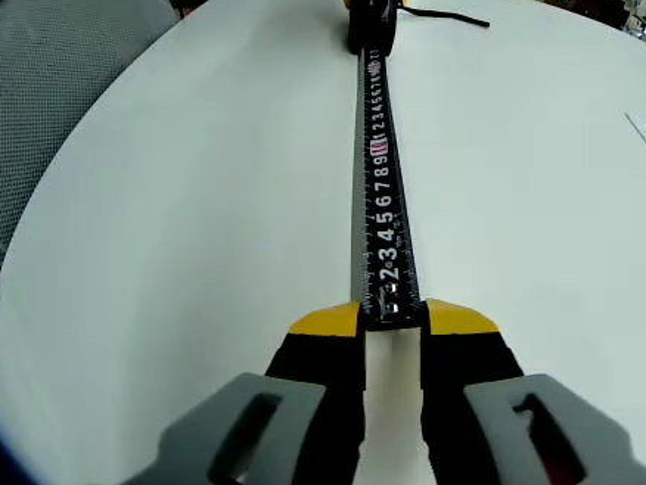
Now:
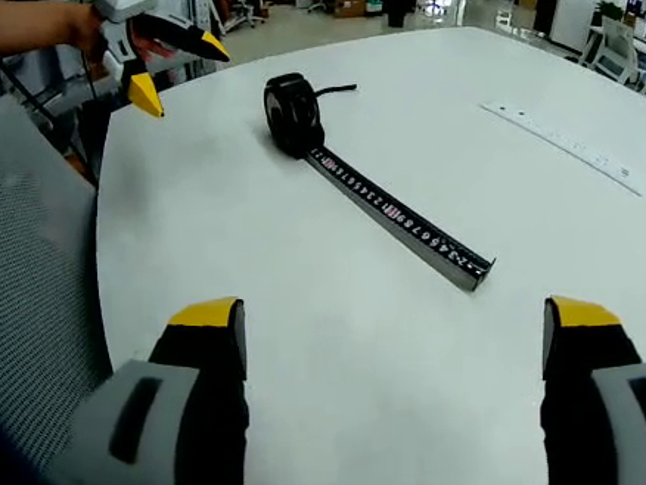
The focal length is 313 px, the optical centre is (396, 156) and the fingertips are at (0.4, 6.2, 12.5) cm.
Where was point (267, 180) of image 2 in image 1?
[310, 62]
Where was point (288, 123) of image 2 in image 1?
[360, 7]
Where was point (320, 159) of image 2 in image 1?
[370, 61]
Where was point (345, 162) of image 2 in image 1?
[386, 74]
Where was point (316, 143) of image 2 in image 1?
[381, 44]
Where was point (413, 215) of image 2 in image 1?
[394, 165]
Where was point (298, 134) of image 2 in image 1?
[366, 27]
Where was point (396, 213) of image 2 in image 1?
[382, 150]
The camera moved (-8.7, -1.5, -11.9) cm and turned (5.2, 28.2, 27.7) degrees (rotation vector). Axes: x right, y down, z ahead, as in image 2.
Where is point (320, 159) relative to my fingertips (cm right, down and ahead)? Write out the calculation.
Match in image 1: (370, 61)
Lens distortion: small
Corrected for the turn = (370, 61) rotated by (-5.2, -28.2, -27.7) degrees = (156, 143)
Disparity in x = 156 − 320 = -164 px
Pixels from centre = 156 − 396 = -240 px
Depth = (focal length × move right − pixels from centre × move ahead) / disparity = (313 × (-8.7) − (-240) × (-11.9)) / (-164) = (-2723.1 − 2856) / (-164) = -5579.1 / (-164) = 34.0 cm
Right of the camera ≈ -8.4 cm
Down from the camera ≈ 0.4 cm
Offset = (right, down, depth) − fingertips = (-8.4, 0.4, 34.0) − (0.4, 6.2, 12.5) = (-8.8, -5.8, 21.5) cm
Between the fingers? no
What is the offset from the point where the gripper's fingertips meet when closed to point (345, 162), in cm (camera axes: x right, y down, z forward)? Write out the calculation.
Match in image 1: (386, 74)
Lens distortion: small
Corrected for the turn = (386, 74) rotated by (-5.2, -28.2, -27.7) degrees = (184, 149)
Disparity in x = 184 − 345 = -161 px
Pixels from centre = 184 − 396 = -212 px
Depth = (focal length × move right − pixels from centre × move ahead) / disparity = (313 × (-8.7) − (-212) × (-11.9)) / (-161) = (-2723.1 − 2522.8) / (-161) = -5245.9 / (-161) = 32.6 cm
Right of the camera = (x − centre x) × depth / focal length = (345 − 396) × 32.6 / 313 = -5.3 cm
Down from the camera = (y − centre y) × depth / focal length = (162 − 156) × 32.6 / 313 = 0.6 cm
Offset = (right, down, depth) − fingertips = (-5.3, 0.6, 32.6) − (0.4, 6.2, 12.5) = (-5.7, -5.6, 20.1) cm
Between the fingers? no
